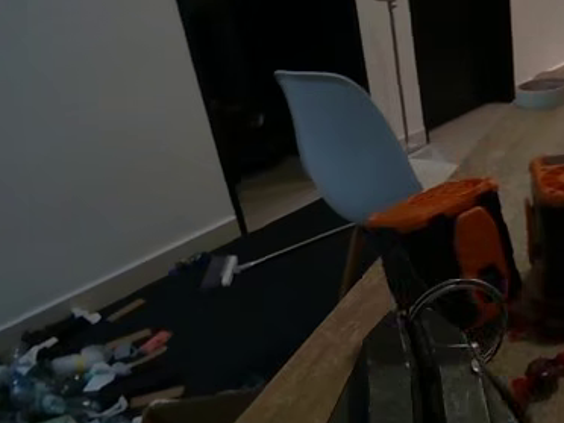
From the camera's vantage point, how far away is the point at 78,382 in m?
1.638

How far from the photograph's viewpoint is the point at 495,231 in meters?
0.370

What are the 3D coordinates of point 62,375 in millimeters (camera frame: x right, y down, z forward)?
(-568, 432, 1667)

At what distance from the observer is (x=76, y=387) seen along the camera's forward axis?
64.08 inches

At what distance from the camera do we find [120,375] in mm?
1653

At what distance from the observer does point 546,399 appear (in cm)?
32.1

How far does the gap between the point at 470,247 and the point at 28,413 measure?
1.497 m

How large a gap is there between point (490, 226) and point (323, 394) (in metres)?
0.147

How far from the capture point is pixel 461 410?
7.5 centimetres

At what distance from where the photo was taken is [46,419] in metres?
1.549

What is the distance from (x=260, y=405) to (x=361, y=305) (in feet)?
0.373

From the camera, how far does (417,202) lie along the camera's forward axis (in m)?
0.395

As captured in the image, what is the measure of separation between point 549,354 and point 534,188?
11.7cm

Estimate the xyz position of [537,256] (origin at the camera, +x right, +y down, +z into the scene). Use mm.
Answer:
(176, 31, 404)

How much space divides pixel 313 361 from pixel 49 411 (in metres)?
1.344

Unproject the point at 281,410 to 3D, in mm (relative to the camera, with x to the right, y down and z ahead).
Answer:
(0, 122, 372)

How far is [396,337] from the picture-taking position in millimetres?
93

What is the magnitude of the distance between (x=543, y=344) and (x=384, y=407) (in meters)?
0.327
